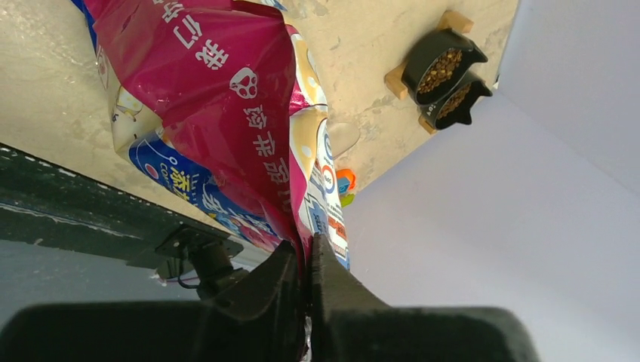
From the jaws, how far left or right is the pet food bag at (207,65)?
4.5 centimeters left.
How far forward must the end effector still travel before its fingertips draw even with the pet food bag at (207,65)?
5.8 centimeters.
